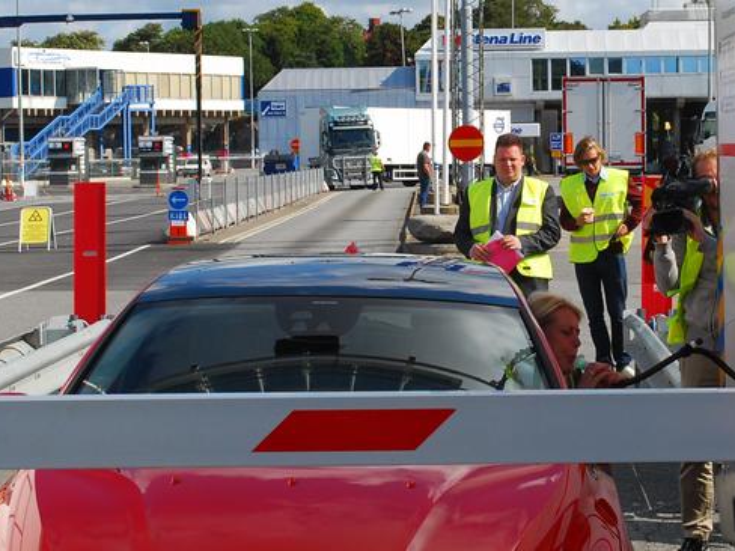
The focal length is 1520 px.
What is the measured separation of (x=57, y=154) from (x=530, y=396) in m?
76.2

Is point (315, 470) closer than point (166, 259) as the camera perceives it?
Yes

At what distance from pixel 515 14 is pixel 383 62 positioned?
18.2 metres

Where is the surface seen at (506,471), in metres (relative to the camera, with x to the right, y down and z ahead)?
(0.36, 0.51, 3.92)

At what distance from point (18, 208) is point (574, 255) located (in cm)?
4643

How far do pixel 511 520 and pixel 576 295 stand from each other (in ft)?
50.8

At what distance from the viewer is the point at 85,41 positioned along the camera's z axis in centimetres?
1293

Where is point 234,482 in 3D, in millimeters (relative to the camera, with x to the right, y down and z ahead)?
(-335, 521, 3803)

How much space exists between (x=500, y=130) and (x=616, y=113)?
19.5 m

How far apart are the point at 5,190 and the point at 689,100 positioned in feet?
102

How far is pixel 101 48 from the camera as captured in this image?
10571 millimetres

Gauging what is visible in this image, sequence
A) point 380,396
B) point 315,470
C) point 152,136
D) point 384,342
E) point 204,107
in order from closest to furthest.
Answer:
point 380,396
point 315,470
point 384,342
point 204,107
point 152,136

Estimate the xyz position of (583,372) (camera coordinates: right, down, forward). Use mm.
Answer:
(775, 349, 5460)

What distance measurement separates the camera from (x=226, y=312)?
4.85m

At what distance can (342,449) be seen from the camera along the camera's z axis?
8.28 ft

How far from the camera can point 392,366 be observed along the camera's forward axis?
4664 millimetres

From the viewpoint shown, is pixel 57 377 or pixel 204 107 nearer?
pixel 57 377

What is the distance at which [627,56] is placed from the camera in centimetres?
7148

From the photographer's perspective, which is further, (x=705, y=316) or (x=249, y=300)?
(x=705, y=316)

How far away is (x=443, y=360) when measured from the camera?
4.70 meters

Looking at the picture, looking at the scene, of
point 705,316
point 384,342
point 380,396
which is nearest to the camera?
point 380,396

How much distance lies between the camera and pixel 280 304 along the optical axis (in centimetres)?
483

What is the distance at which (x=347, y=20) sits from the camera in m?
5.11
